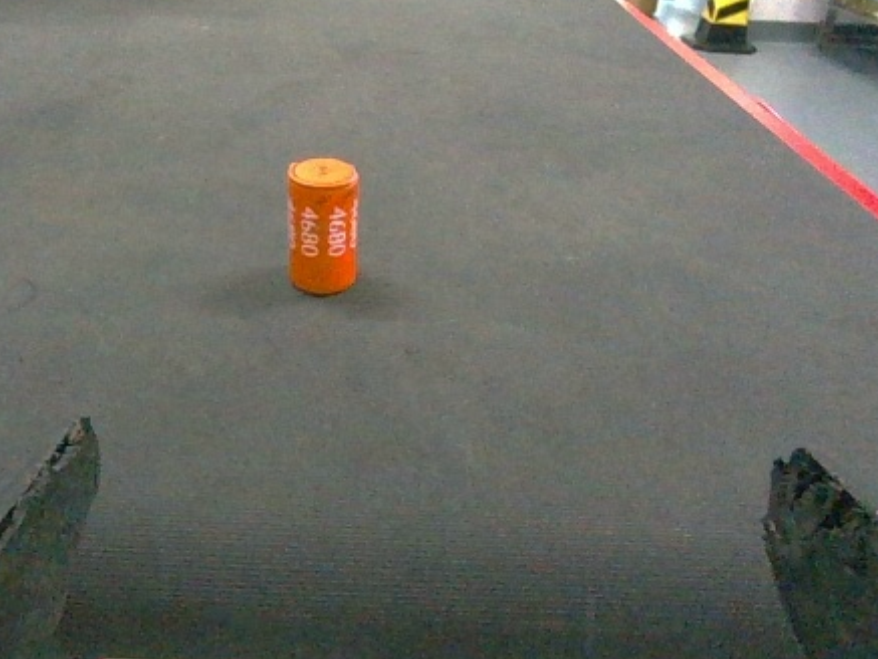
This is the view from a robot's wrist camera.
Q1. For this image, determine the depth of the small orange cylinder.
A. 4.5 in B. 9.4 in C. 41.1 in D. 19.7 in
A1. D.

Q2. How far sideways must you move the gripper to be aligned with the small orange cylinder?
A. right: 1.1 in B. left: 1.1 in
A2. B.

